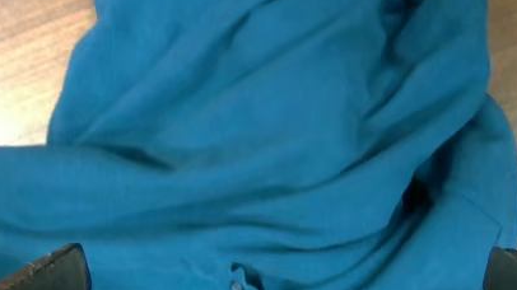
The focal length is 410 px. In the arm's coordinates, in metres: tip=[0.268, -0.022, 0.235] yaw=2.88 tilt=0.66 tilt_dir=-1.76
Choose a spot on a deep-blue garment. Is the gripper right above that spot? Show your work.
Deep-blue garment: at (278, 155)
Where the gripper would land: (311, 227)
Error right in the image ≈ -0.025 m
Error up in the image ≈ 0.052 m
Image right, in the arm's axes = (cos(yaw), sin(yaw)) = (cos(2.88), sin(2.88)) = (-0.966, 0.259)
Image up, in the arm's axes = (-sin(yaw), cos(yaw)) = (-0.259, -0.966)
Move = error right · image right + error up · image up = -0.025 · (-0.966, 0.259) + 0.052 · (-0.259, -0.966) = (0.011, -0.057) m
Goal = tip + move = (0.268, -0.022) + (0.011, -0.057) = (0.279, -0.079) m
Length of the move = √(0.011² + (-0.057)²) = 0.058 m
Lined up (within 0.02 m)? 0.058 ≥ 0.02, so no
